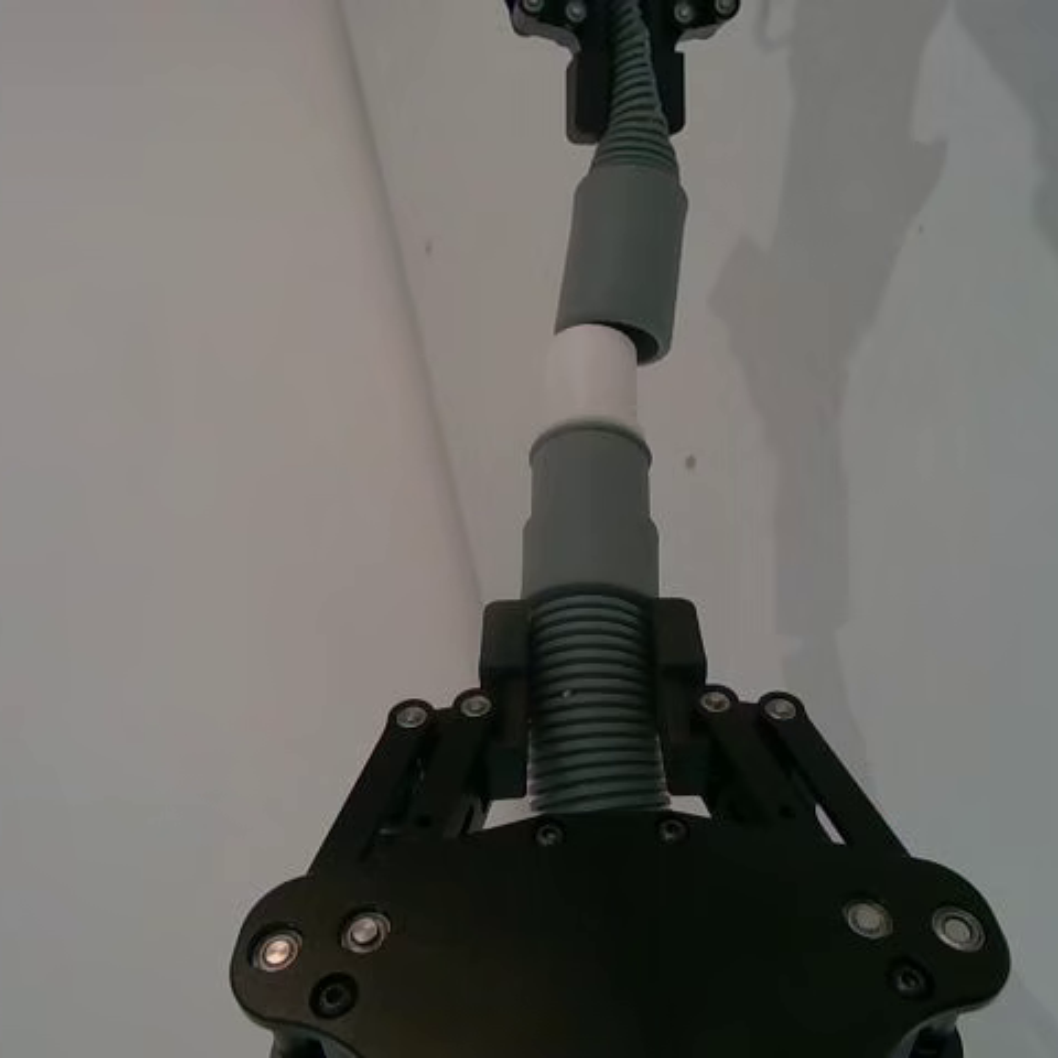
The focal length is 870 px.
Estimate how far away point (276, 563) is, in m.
0.437
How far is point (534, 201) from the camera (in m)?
0.422
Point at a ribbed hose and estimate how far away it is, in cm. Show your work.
Position in the image: (594, 743)
Endpoints: (533, 704), (650, 700)
Size in pixels = sqrt((650 - 533)**2 + (704 - 700)**2) = 117 px
True size ~ 2.1 cm
Depth = focal length * true size / size in pixels = 870 * 2.1 / 117 = 15.6 cm
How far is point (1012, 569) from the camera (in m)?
0.222
